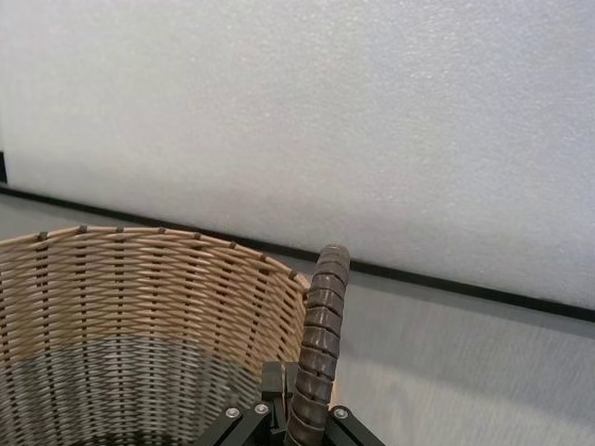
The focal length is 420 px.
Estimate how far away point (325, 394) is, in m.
0.127
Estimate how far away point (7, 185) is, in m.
0.599
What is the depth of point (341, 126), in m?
0.403
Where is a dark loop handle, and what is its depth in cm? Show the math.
Pixel: (319, 353)
Edge pixels: (302, 343), (339, 349)
Apparent size = sqrt((339 - 302)^2 + (349 - 343)^2) = 37 px
Real size: about 1.1 cm
Depth = focal length * real size / apparent size = 420 * 1.1 / 37 = 12.5 cm
